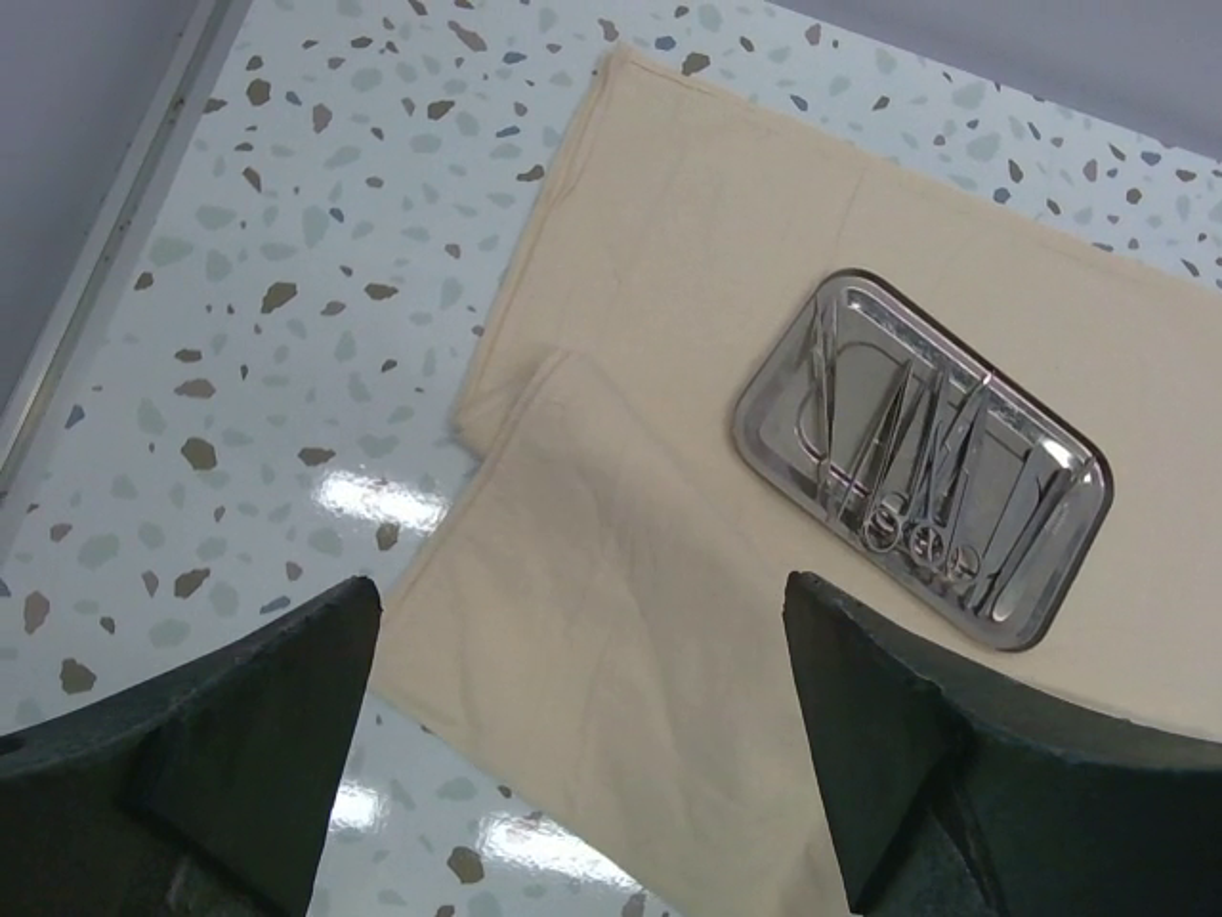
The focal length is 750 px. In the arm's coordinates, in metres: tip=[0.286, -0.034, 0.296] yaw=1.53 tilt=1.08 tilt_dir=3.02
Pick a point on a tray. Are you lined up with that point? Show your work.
Tray: at (917, 461)
Going straight down, the gripper lands at: (521, 623)
Gap right in the picture ≈ 0.253 m
Gap up in the picture ≈ 0.105 m
Picture right, in the arm's axes = (cos(yaw), sin(yaw)) = (cos(1.53), sin(1.53)) = (0.041, 0.999)
Picture up, in the arm's axes = (-sin(yaw), cos(yaw)) = (-0.999, 0.041)
Move = gap right × picture right + gap up × picture up = 0.253 × (0.041, 0.999) + 0.105 × (-0.999, 0.041) = (-0.095, 0.257) m
New position = tip + move = (0.286, -0.034) + (-0.095, 0.257) = (0.191, 0.223) m
Distance to move = √((-0.095)² + 0.257²) = 0.274 m
Lined up (within 0.02 m)? 0.274 ≥ 0.02, so no
